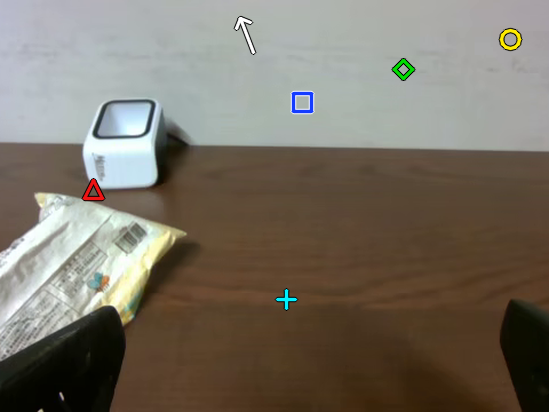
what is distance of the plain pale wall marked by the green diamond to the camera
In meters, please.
0.514 m
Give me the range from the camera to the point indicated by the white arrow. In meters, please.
0.507 m
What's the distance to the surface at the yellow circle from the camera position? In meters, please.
0.478 m
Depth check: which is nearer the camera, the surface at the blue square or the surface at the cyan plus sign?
the surface at the cyan plus sign
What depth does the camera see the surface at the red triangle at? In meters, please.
0.502 m
